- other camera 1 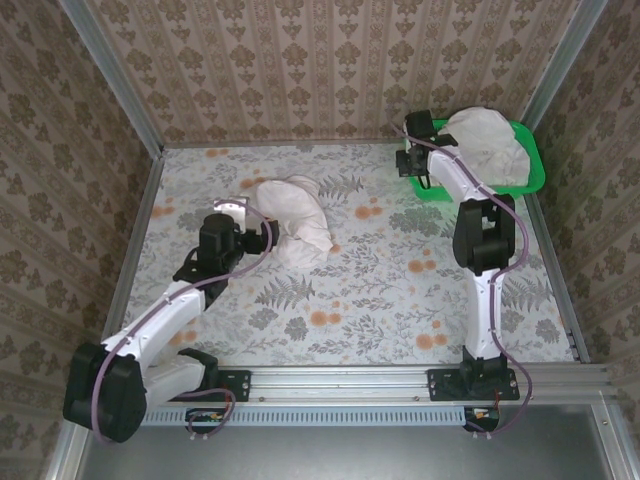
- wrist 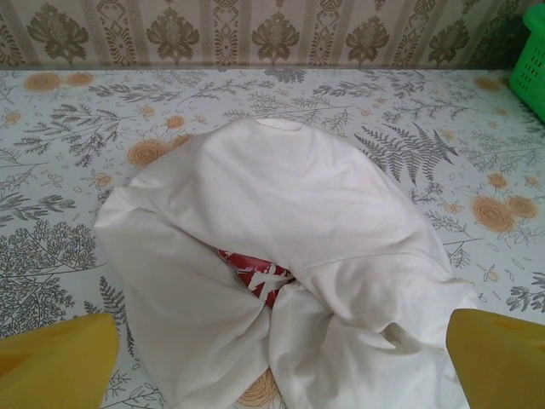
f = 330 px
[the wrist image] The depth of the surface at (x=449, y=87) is 487 mm.
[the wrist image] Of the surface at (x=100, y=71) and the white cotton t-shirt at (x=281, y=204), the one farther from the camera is the surface at (x=100, y=71).
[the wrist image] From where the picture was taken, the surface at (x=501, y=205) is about 354 mm away.
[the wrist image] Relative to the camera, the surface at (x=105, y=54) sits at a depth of 448 mm.
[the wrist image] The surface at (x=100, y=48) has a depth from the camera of 441 mm.
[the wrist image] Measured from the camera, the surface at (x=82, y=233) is 282 mm away.
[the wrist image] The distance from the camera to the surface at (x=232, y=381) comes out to 223 mm.
